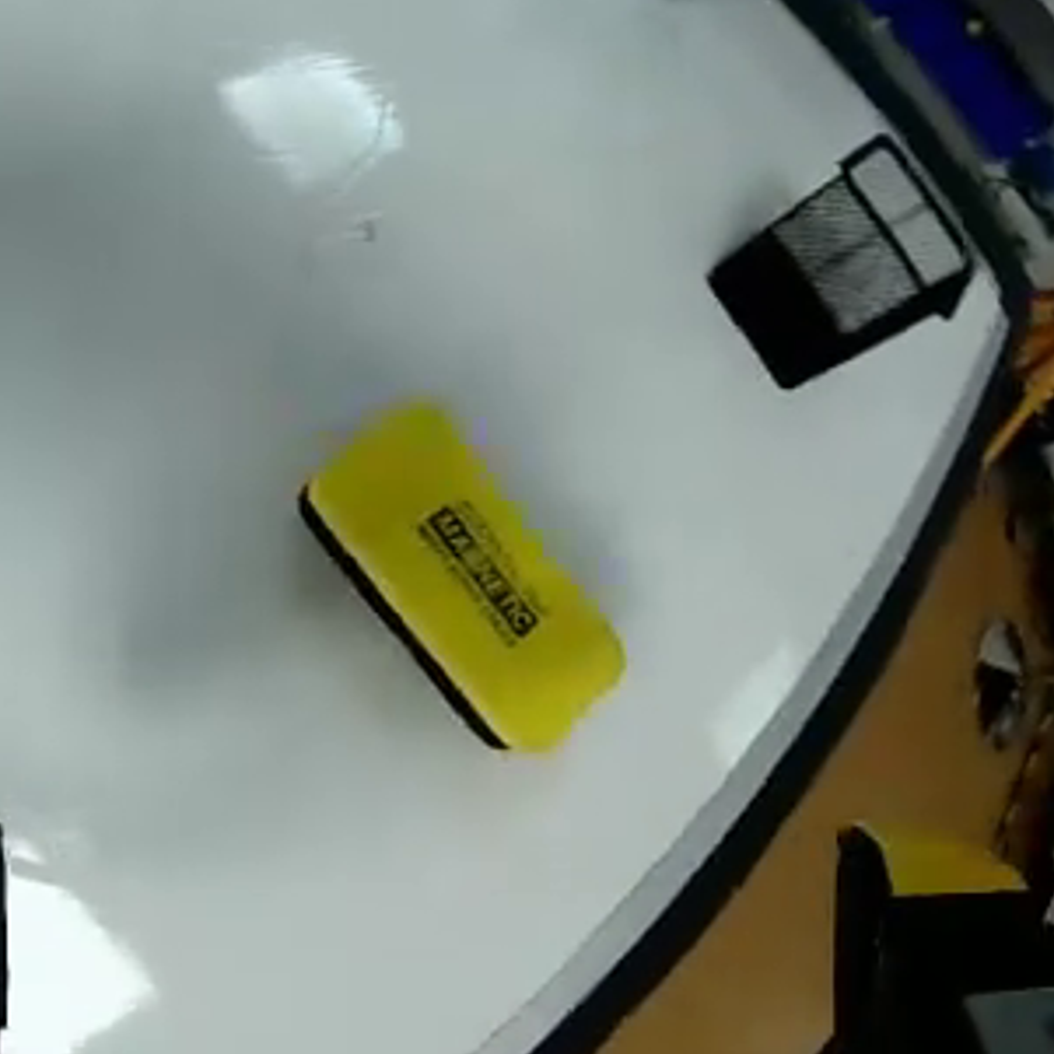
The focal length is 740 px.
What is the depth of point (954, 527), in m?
0.358
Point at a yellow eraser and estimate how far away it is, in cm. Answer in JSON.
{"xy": [407, 502], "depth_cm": 21.7}
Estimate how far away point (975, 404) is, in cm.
40.0
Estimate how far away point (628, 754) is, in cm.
25.0
